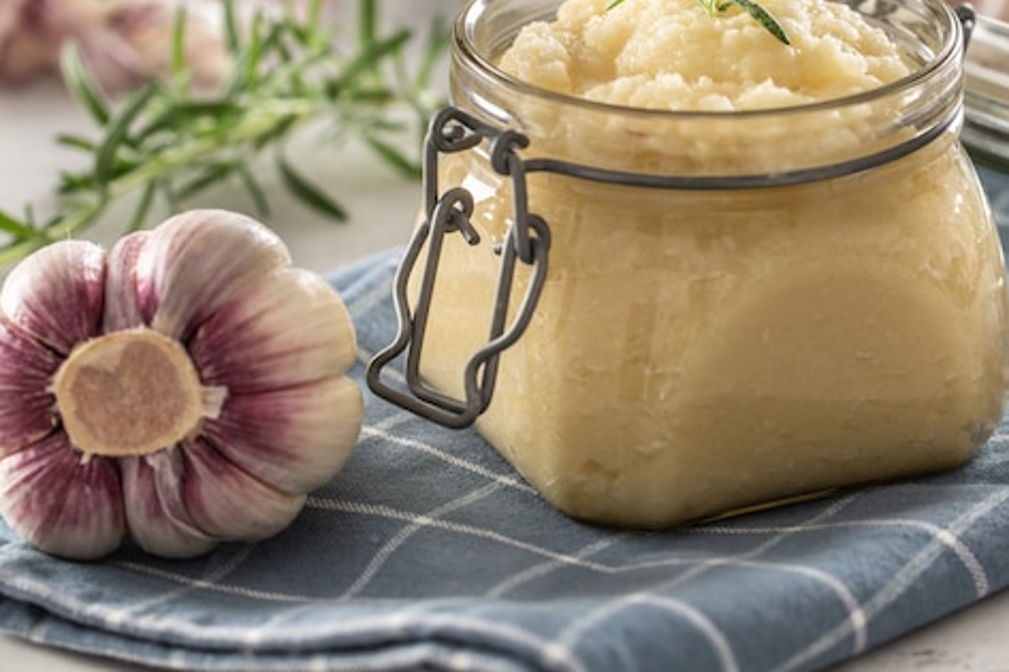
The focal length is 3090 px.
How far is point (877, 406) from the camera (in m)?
0.49
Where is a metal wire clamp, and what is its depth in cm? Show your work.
Location: (431, 248)
Opposite edges: (436, 419), (491, 129)
Size in the image = sqrt((491 - 436)^2 + (419 - 129)^2) = 295 px
True size ≈ 4.7 cm
Depth = focal length * true size / size in the image = 3090 * 4.7 / 295 = 49.2 cm
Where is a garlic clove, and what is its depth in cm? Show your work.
Location: (295, 419)
Opposite edges: (210, 444), (361, 421)
Size in the image = sqrt((361 - 210)^2 + (444 - 421)^2) = 153 px
True size ≈ 2.4 cm
Depth = focal length * true size / size in the image = 3090 * 2.4 / 153 = 48.5 cm
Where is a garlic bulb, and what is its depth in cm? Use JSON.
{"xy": [158, 391], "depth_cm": 47.7}
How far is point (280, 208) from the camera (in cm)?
63.8
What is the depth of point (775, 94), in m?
0.47
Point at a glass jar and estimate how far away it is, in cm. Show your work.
Location: (702, 272)
Opposite edges: (402, 272), (1003, 278)
Size in the image = sqrt((1003 - 402)^2 + (278 - 272)^2) = 601 px
True size ≈ 9.3 cm
Depth = focal length * true size / size in the image = 3090 * 9.3 / 601 = 47.8 cm
